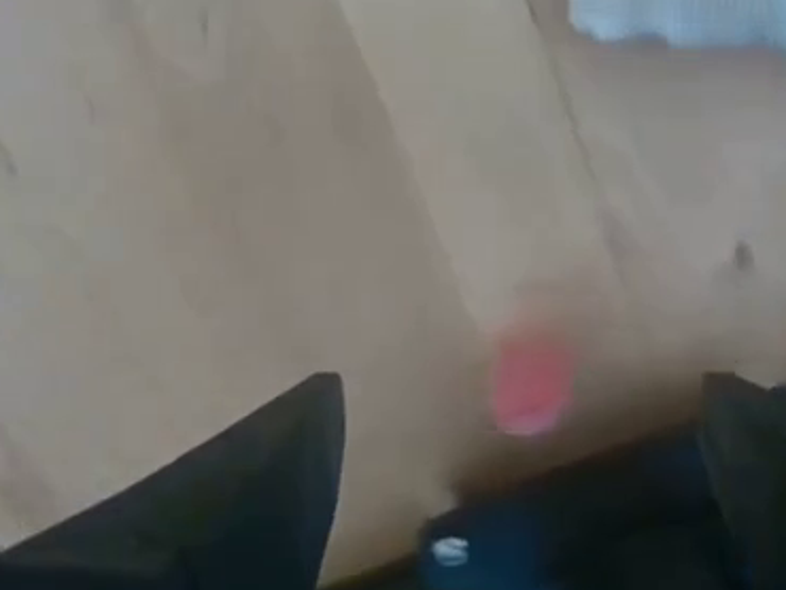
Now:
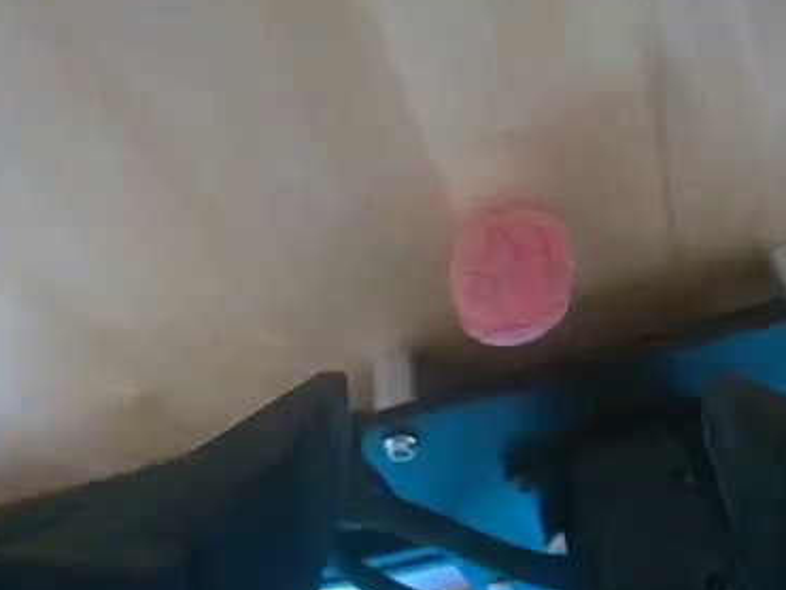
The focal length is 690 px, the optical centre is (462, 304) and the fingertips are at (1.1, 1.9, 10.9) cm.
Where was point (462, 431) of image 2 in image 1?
[503, 531]
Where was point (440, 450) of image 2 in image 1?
[488, 551]
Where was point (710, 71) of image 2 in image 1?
[648, 235]
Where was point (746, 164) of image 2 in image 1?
[690, 300]
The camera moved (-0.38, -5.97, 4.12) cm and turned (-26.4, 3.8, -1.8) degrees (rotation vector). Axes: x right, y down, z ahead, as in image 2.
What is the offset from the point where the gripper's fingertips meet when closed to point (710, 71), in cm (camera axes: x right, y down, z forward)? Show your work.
Same point in image 1: (648, 235)
Lens distortion: small
Corrected for the turn = (648, 235) rotated by (26.4, -3.8, 1.8) degrees = (634, -118)
Parallax in y = -118 - 71 = -189 px
Pixels from centre = -118 - 304 = -422 px
Depth = (focal length · move down - pixels from centre · move ahead) / parallax = (690 · (-5.97) - (-422) · 4.12) / (-189) = (-4119.3 - (-1738.64)) / (-189) = -2380.66 / (-189) = 12.6 cm
Right of the camera = (x - centre x) · depth / focal length = (710 - 462) · 12.6 / 690 = 4.5 cm
Down from the camera = (y - centre y) · depth / focal length = (71 - 304) · 12.6 / 690 = -4.3 cm
Offset = (right, down, depth) - fingertips = (4.5, -4.3, 12.6) - (1.1, 1.9, 10.9) = (3.4, -6.2, 1.7) cm
Between the fingers? no
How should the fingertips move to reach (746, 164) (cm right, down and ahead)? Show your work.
Same point in image 1: (690, 300)
Lens distortion: small
Corrected for the turn = (690, 300) rotated by (26.4, -3.8, 1.8) degrees = (668, -32)
Parallax in y = -32 - 164 = -196 px
Pixels from centre = -32 - 304 = -336 px
Depth = (focal length · move down - pixels from centre · move ahead) / parallax = (690 · (-5.97) - (-336) · 4.12) / (-196) = (-4119.3 - (-1384.32)) / (-196) = -2734.98 / (-196) = 14.0 cm
Right of the camera = (x - centre x) · depth / focal length = (746 - 462) · 14.0 / 690 = 5.8 cm
Down from the camera = (y - centre y) · depth / focal length = (164 - 304) · 14.0 / 690 = -2.8 cm
Offset = (right, down, depth) - fingertips = (5.8, -2.8, 14.0) - (1.1, 1.9, 10.9) = (4.7, -4.7, 3.1) cm
Between the fingers? no
